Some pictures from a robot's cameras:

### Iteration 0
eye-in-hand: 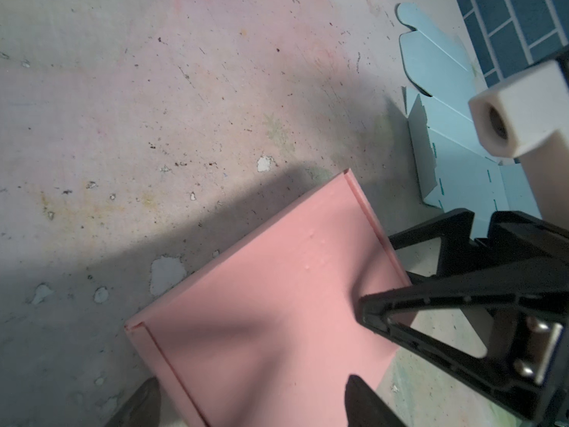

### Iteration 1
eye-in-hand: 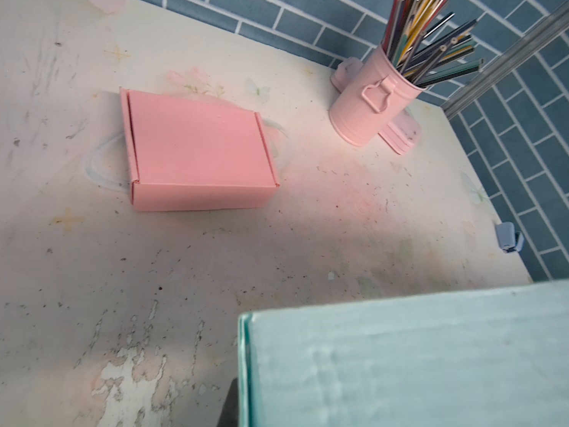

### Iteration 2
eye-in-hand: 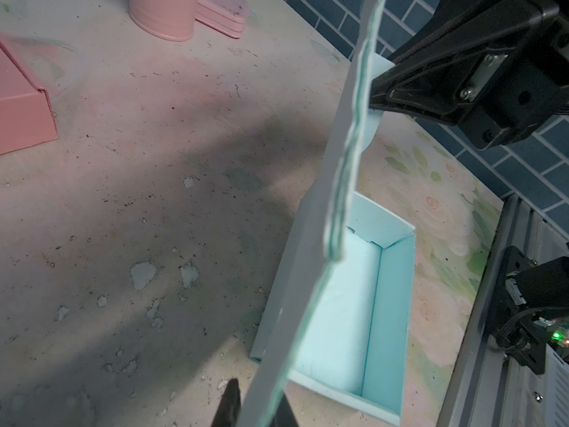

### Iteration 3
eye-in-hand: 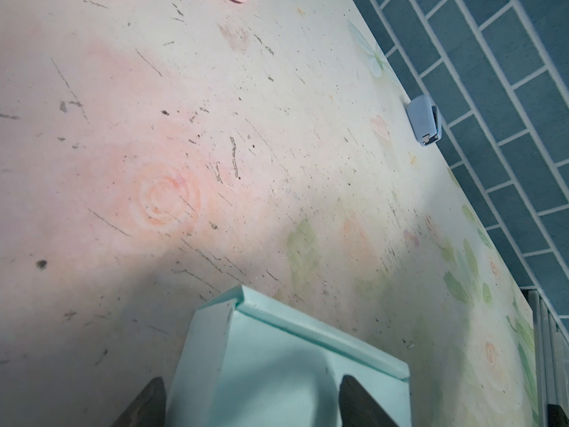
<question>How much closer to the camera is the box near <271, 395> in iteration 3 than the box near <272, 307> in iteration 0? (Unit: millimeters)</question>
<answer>41mm</answer>
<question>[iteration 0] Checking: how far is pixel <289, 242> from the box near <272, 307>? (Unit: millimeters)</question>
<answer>33mm</answer>
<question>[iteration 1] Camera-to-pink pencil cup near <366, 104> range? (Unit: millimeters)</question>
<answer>437mm</answer>
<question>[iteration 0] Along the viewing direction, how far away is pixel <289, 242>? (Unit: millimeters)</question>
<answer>135mm</answer>
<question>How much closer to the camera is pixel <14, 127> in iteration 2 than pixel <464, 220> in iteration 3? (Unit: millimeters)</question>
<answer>239mm</answer>
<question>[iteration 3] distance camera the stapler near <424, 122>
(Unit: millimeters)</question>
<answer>402mm</answer>
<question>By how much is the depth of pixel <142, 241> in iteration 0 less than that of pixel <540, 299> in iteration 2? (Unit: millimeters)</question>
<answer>228mm</answer>
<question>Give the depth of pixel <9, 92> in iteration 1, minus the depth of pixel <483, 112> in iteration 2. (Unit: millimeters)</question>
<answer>33mm</answer>
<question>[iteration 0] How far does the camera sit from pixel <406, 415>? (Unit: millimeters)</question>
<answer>209mm</answer>
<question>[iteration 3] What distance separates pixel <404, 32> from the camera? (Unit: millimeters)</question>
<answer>500mm</answer>
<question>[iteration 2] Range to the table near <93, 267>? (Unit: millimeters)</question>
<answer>171mm</answer>
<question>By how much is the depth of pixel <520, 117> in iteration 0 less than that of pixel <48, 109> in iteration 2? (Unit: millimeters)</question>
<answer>57mm</answer>
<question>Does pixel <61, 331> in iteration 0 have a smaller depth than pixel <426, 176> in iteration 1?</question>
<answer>yep</answer>
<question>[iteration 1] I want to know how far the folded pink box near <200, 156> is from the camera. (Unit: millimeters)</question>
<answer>257mm</answer>
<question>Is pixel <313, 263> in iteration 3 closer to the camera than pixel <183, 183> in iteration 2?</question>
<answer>yep</answer>
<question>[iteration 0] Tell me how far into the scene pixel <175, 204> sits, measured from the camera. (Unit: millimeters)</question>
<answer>147mm</answer>
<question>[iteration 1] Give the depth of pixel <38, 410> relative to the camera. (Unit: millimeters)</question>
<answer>145mm</answer>
